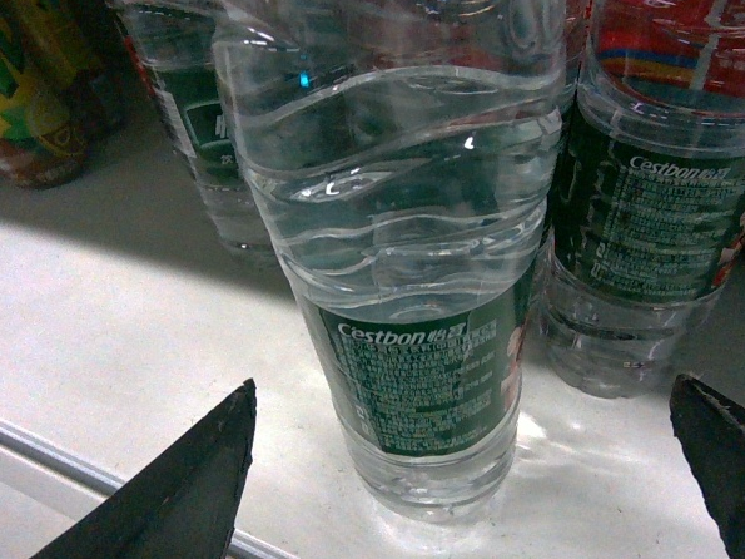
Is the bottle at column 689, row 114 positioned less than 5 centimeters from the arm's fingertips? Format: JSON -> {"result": false}
